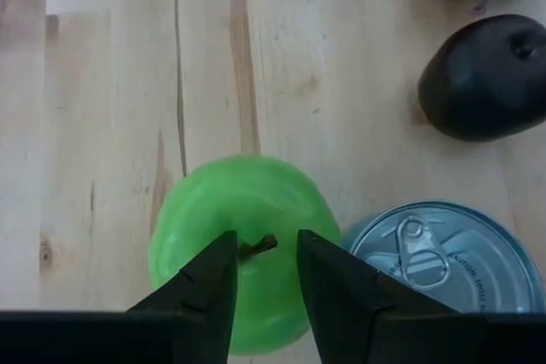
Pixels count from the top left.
Q: Give me the side offset to the stem at pixel (263, 244), measured from the fingertips. Answer in cm. Reply in plain English.
A: 0.2 cm to the left.
Q: please estimate depth for the stem at pixel (263, 244)
Answer in cm. Reply in plain English.
A: Approximately 11.0 cm.
